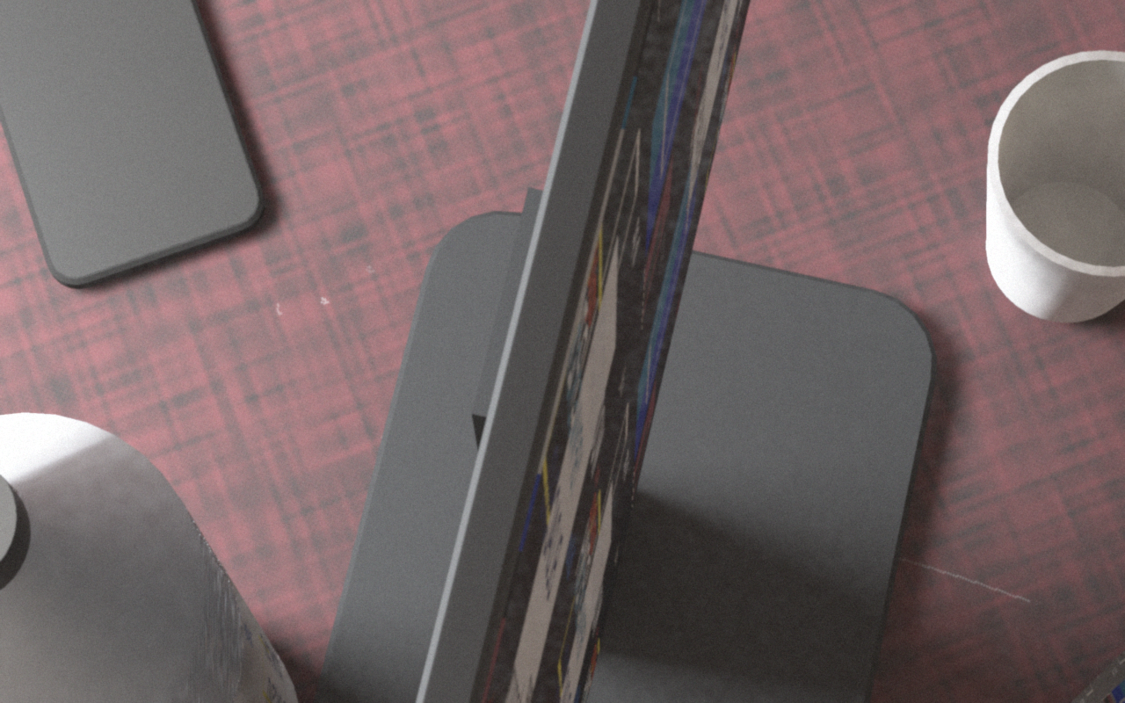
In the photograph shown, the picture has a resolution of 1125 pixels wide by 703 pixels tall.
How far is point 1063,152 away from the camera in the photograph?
36.17 inches

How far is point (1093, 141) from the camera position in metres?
0.911

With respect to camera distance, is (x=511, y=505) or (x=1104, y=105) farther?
(x=1104, y=105)

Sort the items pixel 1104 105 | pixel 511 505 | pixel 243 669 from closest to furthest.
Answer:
pixel 511 505 < pixel 243 669 < pixel 1104 105

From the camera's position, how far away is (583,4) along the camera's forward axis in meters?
0.962

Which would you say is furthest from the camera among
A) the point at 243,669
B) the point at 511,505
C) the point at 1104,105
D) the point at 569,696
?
the point at 1104,105

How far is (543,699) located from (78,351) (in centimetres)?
43.4

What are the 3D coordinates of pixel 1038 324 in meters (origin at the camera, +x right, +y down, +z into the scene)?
(0.156, -0.009, 0.929)

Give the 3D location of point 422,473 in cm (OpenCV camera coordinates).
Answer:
(-4.5, 3.9, 90.7)

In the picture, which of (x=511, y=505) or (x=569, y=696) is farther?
(x=569, y=696)

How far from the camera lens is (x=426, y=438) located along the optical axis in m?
0.910

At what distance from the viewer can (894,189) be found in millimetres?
942

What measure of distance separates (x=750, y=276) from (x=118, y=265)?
20.7 cm

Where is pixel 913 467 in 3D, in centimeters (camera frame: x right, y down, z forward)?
(11.2, 3.7, 90.6)

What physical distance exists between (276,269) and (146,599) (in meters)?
0.298

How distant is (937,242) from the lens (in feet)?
3.074

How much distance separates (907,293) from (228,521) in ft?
0.767

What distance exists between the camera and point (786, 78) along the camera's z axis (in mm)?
954

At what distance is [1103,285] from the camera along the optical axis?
0.859m

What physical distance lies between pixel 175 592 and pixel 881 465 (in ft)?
1.024

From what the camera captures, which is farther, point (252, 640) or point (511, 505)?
point (252, 640)

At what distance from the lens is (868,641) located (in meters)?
0.890

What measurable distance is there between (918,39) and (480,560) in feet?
1.977
